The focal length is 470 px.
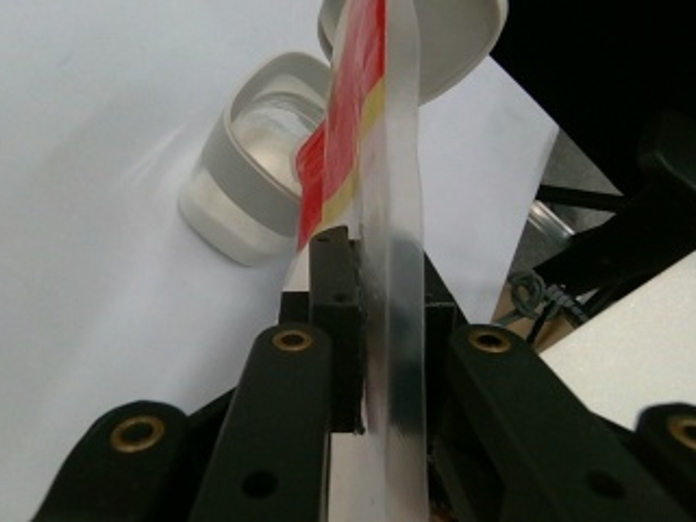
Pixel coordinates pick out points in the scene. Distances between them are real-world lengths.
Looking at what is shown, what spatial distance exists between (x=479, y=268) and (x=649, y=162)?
6.66 inches

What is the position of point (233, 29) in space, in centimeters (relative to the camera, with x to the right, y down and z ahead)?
(-8.3, -16.8, 33.5)

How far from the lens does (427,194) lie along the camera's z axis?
0.39m

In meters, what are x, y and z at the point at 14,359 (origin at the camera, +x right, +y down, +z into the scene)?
(-0.166, 0.049, 0.221)

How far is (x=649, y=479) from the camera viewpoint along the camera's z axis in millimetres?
52

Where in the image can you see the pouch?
(390, 164)

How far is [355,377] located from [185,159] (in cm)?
24.7

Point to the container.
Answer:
[259, 153]

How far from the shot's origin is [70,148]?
25.9 centimetres

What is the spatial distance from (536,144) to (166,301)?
0.38 meters

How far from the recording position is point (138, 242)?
266mm

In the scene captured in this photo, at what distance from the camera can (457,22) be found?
0.20 m

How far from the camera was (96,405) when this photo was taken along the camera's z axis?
0.771 feet

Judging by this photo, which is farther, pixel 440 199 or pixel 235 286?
pixel 440 199

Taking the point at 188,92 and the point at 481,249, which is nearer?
the point at 188,92

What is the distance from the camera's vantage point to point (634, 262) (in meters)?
0.52

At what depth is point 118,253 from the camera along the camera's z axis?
0.849 ft

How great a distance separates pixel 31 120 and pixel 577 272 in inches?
22.34
